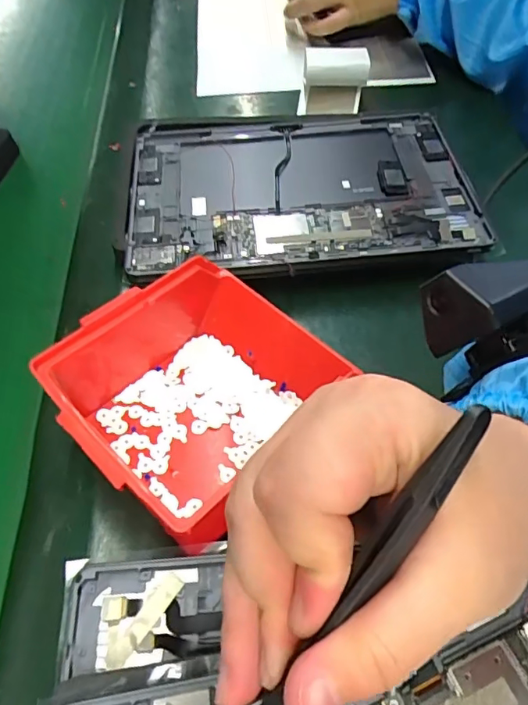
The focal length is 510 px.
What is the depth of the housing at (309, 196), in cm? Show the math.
Edges: (127, 215), (476, 196)
Actual span ~ 26.9 cm
Span in pixels = sqrt((476 - 127)**2 + (215 - 196)**2) = 350 px
Distance = focal length * actual span / span in pixels = 510 * 26.9 / 350 = 39.2 cm
